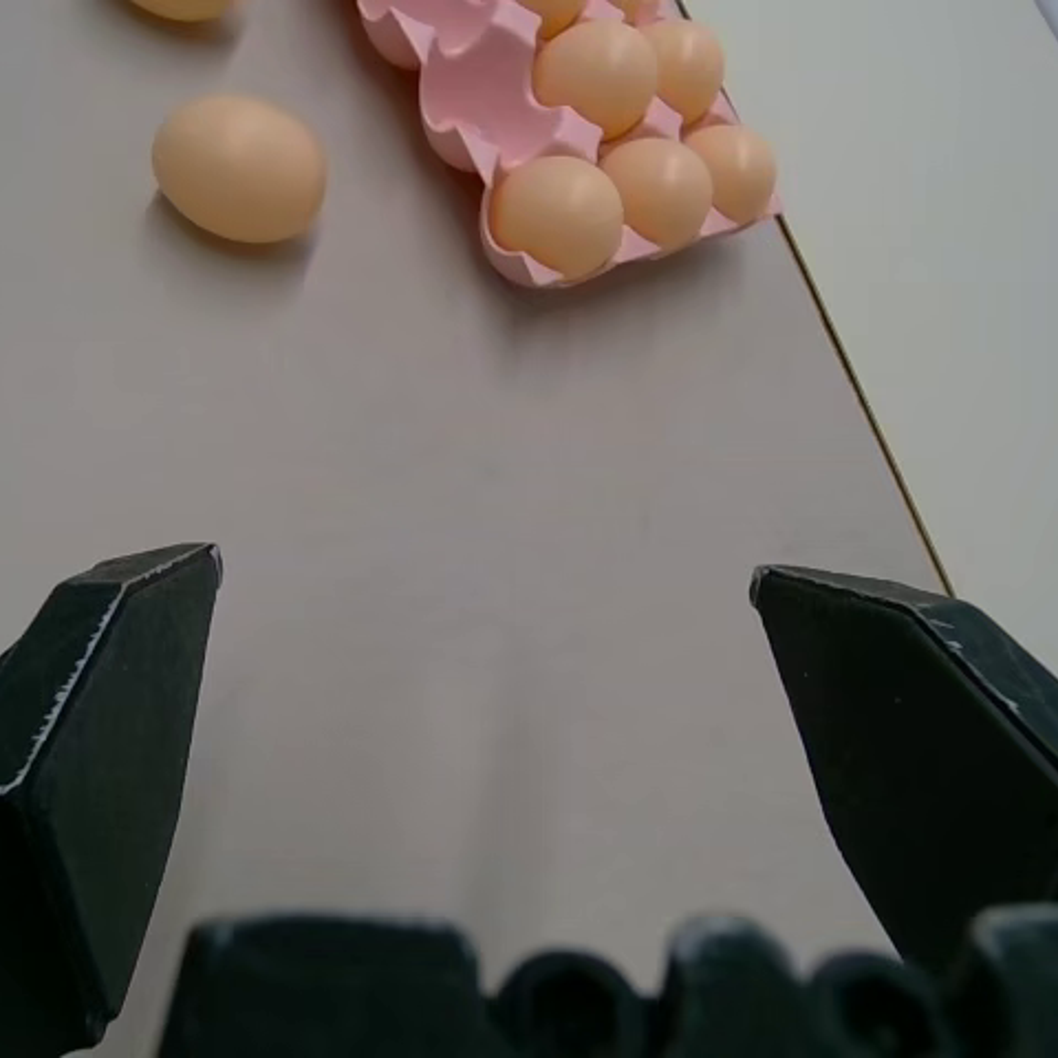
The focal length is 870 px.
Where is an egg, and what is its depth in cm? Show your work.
Position in the image: (556, 210)
Edge pixels: (501, 182), (621, 242)
Size in the image = √((621 - 501)² + (242 - 182)²) = 134 px
True size ≈ 4.2 cm
Distance from the camera = focal length × true size / size in the image = 870 × 4.2 / 134 = 27.3 cm
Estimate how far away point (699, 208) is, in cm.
29.5
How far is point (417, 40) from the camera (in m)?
0.275
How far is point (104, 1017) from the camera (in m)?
0.067
